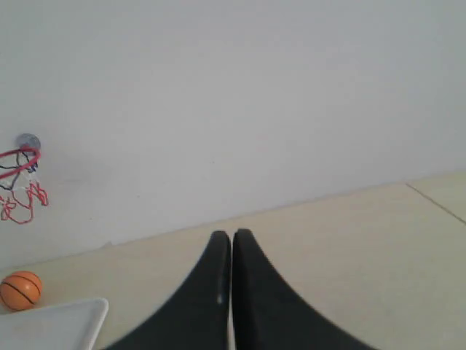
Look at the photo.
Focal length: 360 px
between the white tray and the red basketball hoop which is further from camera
the red basketball hoop

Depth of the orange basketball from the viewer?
around 21.5 inches

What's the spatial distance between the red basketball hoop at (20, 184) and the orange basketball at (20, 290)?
around 7.2 inches

